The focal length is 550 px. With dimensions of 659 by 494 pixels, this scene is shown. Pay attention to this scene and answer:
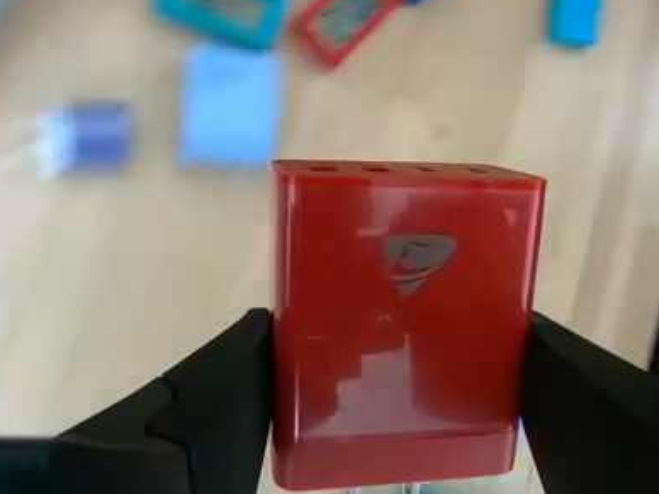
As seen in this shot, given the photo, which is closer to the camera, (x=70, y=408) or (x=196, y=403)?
(x=196, y=403)

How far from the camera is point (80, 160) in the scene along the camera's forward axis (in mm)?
247

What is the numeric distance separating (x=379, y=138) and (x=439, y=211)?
0.252 m

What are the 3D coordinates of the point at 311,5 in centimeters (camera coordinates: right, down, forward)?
(-1.0, -13.4, 30.2)

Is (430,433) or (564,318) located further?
(564,318)

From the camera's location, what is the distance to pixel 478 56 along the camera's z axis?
36.1 centimetres

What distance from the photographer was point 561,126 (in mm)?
389

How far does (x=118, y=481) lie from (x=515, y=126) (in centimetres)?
37.2

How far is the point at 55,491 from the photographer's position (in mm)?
39

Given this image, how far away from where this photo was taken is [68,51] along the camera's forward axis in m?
0.269

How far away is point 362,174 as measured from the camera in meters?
0.088

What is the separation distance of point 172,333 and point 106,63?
14.1 centimetres

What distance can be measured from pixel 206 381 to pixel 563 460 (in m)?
0.055

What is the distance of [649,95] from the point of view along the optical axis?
0.424 meters

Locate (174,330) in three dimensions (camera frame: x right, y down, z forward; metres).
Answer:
(-0.081, 0.043, 0.289)

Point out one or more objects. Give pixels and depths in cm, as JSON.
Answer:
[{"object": "red charger block", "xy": [405, 321], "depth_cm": 9.2}]

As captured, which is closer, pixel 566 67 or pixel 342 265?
pixel 342 265

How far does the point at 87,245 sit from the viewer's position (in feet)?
0.894
